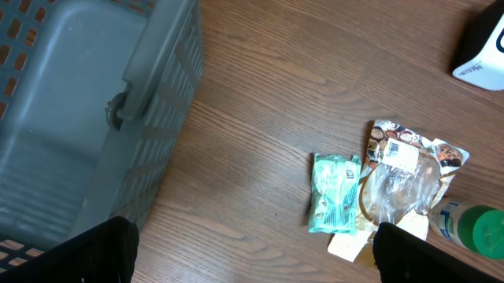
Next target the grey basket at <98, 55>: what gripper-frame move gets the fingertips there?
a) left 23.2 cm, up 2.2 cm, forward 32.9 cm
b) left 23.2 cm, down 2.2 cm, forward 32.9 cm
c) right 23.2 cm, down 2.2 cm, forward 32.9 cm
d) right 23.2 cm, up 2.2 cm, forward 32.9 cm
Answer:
a)
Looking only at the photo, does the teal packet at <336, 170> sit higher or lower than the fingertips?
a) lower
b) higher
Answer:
b)
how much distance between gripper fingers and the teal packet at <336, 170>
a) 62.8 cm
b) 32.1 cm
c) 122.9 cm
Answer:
b)
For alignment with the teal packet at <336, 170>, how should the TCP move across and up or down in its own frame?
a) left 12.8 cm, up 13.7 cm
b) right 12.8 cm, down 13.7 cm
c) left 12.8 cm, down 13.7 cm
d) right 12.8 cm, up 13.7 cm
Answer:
b)
